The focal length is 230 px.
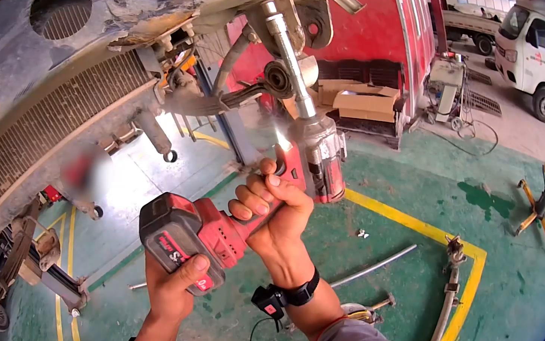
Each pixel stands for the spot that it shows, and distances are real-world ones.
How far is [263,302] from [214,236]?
14.5 centimetres

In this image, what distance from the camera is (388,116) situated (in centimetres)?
218.9

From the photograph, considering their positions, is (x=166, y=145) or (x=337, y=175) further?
(x=166, y=145)

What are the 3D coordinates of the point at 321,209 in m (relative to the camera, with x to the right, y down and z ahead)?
(0.455, 0.353, 2.080)

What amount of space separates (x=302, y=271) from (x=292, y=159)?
16.5cm

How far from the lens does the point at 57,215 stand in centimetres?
314.0

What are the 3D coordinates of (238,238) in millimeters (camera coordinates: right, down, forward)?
(-39, 80, 260)

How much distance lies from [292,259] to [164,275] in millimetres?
168

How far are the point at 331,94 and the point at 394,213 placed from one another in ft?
5.706

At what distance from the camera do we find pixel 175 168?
3.423 metres

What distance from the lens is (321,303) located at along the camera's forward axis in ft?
1.061

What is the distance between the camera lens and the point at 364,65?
2509 mm

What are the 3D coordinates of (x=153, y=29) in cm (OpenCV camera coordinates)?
(-9.0, -11.3, 13.9)

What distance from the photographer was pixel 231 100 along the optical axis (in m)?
0.444

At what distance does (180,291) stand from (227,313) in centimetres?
154.2

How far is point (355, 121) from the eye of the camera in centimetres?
252.6

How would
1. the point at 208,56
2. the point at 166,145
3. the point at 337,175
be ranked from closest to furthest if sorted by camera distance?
the point at 337,175 → the point at 166,145 → the point at 208,56

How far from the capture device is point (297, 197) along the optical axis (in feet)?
0.886

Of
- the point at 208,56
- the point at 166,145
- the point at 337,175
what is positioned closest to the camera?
the point at 337,175

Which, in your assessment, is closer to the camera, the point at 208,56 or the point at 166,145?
the point at 166,145

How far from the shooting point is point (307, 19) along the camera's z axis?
0.284 meters

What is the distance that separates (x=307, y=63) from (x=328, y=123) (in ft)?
0.341
